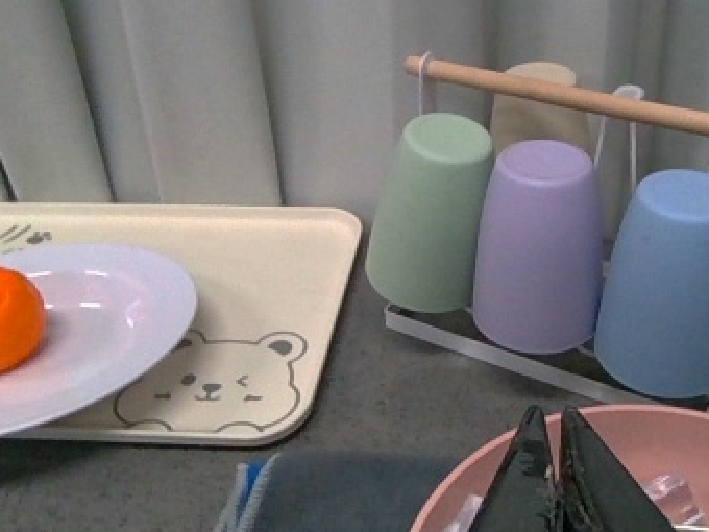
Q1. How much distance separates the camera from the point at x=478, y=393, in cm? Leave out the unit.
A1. 52.9

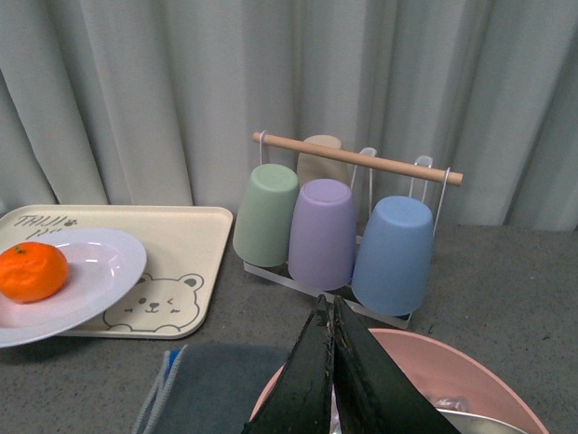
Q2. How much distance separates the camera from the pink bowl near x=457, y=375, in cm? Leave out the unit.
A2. 28.3

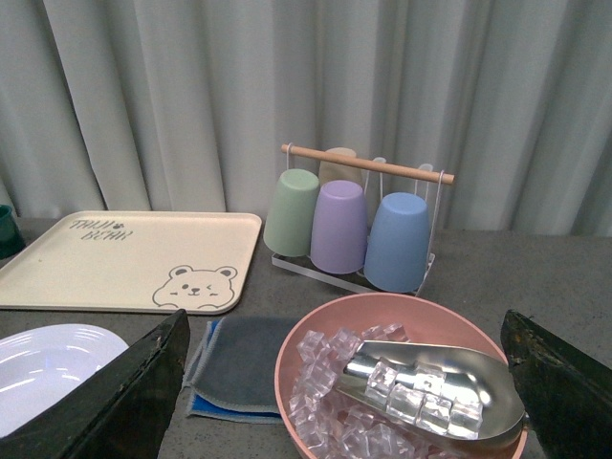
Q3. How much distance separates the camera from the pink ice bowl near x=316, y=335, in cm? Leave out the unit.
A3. 36.5

